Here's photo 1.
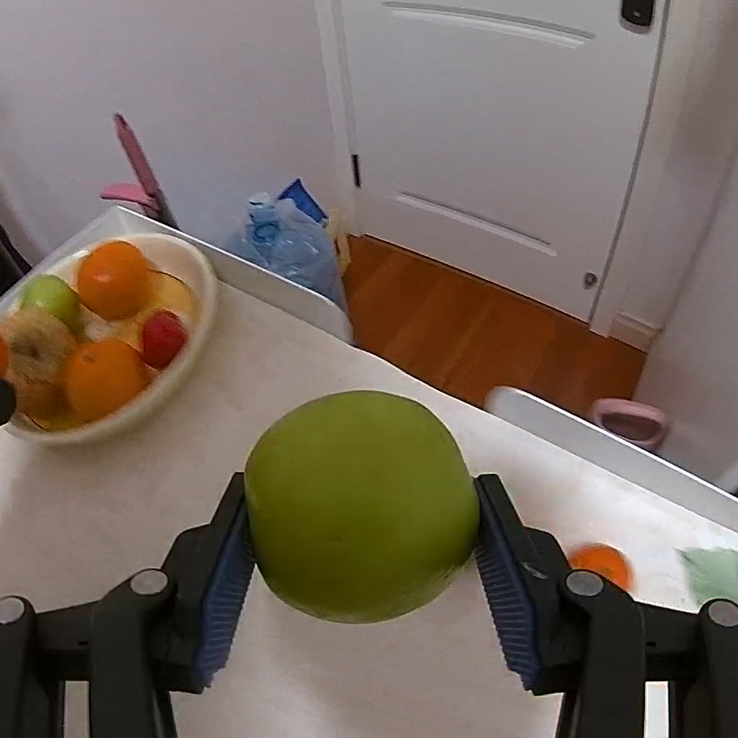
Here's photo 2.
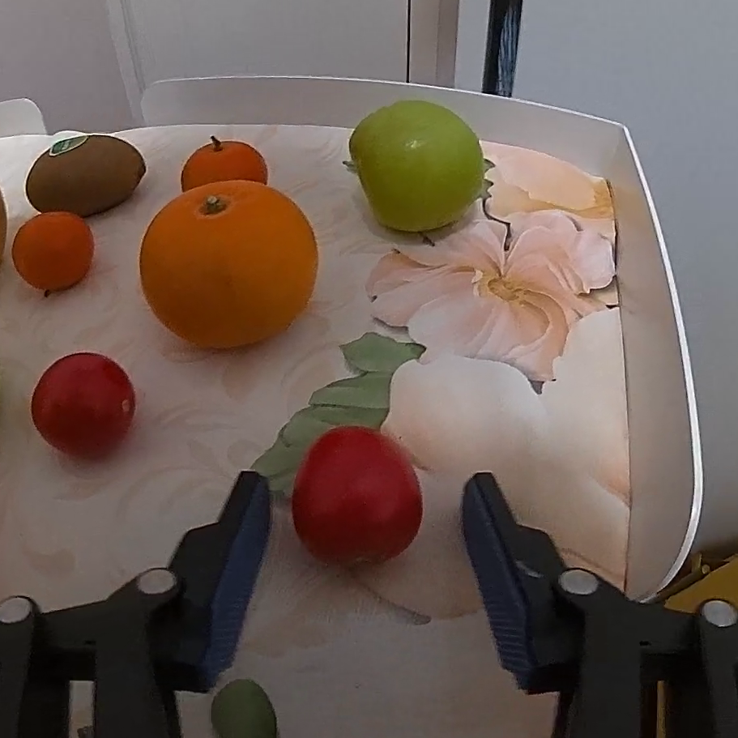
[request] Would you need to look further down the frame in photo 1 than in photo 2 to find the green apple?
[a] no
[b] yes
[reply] [b]
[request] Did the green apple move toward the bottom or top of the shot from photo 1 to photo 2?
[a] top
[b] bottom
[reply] [a]
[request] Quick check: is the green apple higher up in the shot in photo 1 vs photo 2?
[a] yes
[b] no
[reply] [b]
